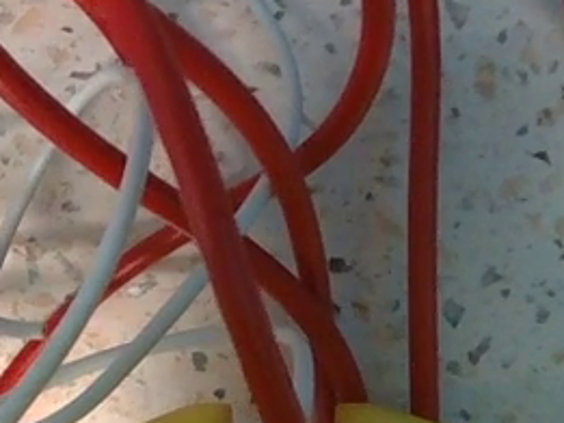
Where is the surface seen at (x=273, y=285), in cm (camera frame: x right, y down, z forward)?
(-0.1, 0.8, 9.0)

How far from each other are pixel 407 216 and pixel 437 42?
0.067 feet

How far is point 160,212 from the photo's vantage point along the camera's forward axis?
9.1 cm

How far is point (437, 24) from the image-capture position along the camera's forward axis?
9.0 cm

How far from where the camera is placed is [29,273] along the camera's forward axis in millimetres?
109

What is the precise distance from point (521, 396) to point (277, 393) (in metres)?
0.04

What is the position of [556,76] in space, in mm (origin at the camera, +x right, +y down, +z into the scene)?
(31, -15, 94)

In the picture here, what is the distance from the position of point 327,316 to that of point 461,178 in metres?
0.02

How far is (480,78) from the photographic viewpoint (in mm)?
96

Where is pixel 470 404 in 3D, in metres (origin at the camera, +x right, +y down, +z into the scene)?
(0.022, 0.022, 0.101)

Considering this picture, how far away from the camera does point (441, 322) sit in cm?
10.1

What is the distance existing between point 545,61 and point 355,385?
4.2cm

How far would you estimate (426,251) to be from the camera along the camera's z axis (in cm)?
9.7

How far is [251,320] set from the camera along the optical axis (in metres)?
0.07

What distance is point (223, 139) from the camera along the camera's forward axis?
0.10m

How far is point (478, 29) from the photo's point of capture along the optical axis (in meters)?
0.10
